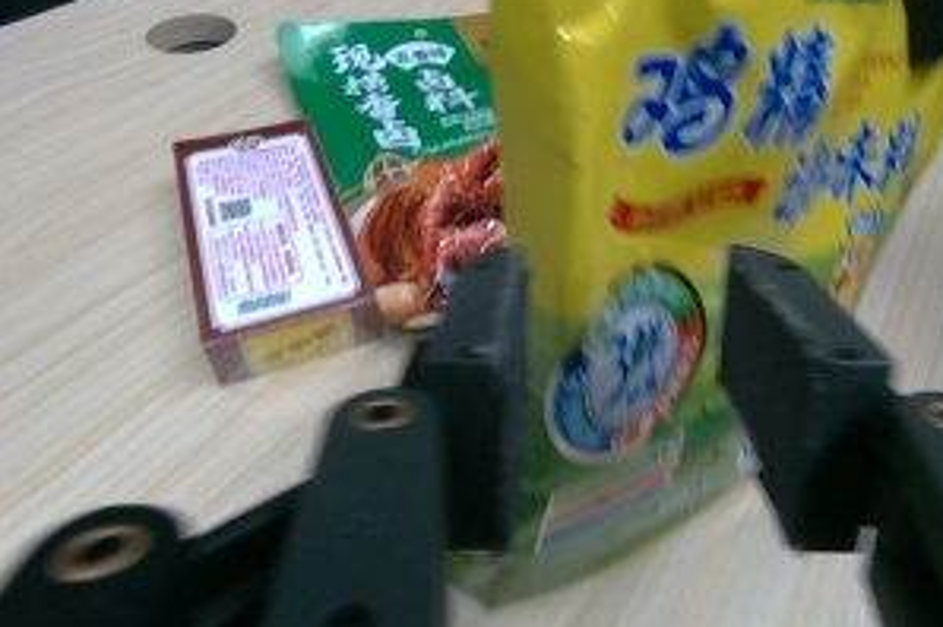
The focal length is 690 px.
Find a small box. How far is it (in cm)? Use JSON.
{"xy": [283, 292], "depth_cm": 23.9}
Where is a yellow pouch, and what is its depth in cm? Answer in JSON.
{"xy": [723, 118], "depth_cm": 12.5}
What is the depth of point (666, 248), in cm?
13.2
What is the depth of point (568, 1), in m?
0.089
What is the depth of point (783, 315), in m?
0.082
